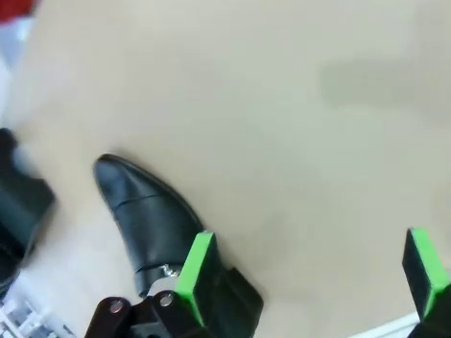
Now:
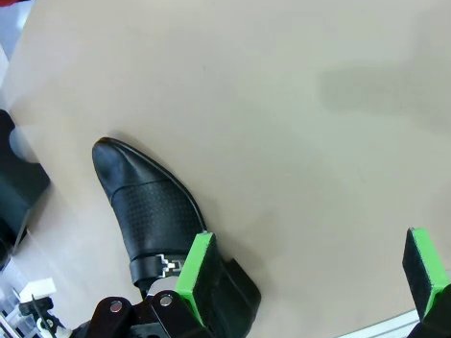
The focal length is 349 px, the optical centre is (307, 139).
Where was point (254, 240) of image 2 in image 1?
[254, 249]
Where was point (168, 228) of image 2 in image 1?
[169, 239]
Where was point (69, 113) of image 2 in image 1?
[70, 131]
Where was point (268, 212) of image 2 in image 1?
[265, 222]
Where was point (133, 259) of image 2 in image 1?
[138, 271]
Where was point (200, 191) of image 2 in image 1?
[199, 203]
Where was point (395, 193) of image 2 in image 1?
[388, 200]
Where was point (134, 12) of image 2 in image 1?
[128, 32]
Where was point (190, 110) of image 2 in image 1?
[186, 126]
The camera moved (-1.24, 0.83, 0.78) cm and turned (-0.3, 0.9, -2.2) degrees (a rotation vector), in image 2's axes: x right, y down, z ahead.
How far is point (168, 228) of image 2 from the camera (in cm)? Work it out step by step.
In image 1: (169, 239)
Lens distortion: too large to triangulate
Estimated depth ~ 33.0 cm
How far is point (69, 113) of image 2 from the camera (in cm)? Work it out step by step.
In image 1: (70, 131)
Lens distortion: too large to triangulate
Estimated depth ~ 38.1 cm
